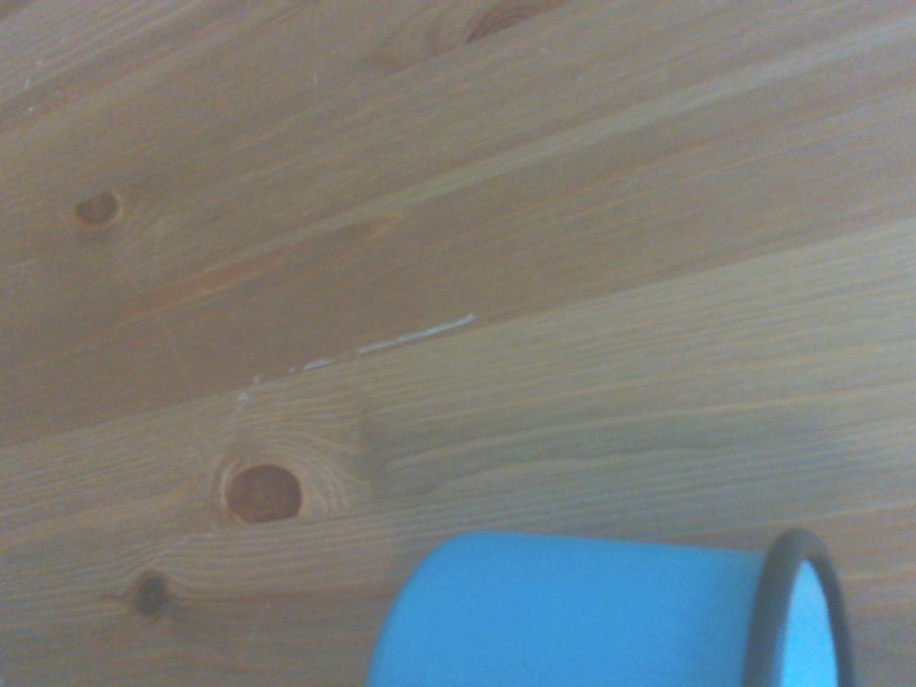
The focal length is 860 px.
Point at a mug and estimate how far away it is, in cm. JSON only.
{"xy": [601, 611], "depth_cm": 15.7}
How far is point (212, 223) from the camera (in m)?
0.319
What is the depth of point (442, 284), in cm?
27.0
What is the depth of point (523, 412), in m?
0.250
